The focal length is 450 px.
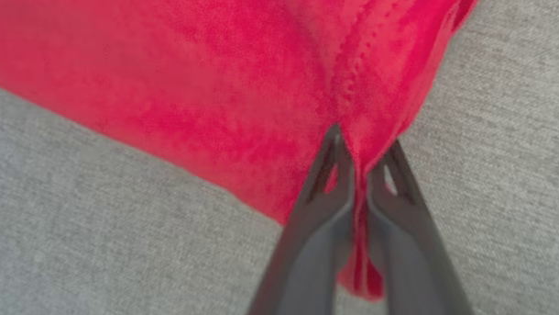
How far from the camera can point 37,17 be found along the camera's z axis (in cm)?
15.0

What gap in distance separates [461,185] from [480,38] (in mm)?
45

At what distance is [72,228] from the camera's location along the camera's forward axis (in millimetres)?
170

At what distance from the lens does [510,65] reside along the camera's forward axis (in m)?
0.12

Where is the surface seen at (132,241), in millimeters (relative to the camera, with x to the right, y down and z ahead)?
(-48, 27, 163)

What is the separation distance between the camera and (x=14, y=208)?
0.578ft

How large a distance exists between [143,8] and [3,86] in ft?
0.21

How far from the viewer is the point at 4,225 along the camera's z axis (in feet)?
0.58

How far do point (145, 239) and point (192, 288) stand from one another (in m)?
0.02

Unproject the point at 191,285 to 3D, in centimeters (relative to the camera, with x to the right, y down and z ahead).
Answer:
(-2.8, 4.1, 15.9)

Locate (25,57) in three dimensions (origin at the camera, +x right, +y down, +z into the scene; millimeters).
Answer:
(-84, -33, 157)

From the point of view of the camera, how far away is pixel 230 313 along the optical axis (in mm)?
156

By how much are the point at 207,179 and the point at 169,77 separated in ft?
0.11

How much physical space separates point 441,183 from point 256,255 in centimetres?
6.3

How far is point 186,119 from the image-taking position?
5.40 inches

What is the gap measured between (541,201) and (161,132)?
0.12 metres

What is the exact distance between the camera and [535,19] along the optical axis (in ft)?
0.40

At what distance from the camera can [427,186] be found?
13.4cm
